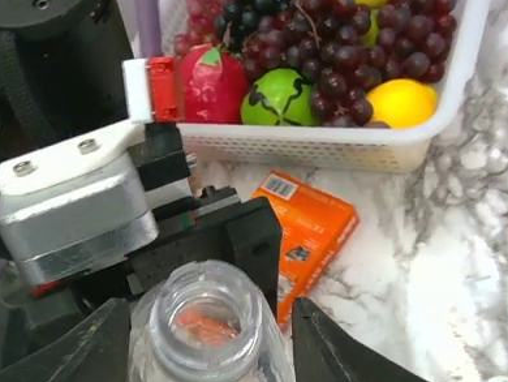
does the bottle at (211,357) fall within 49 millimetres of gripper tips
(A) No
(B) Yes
(B) Yes
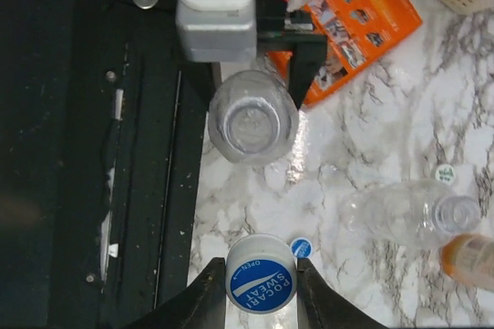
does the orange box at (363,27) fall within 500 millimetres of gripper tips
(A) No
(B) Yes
(B) Yes
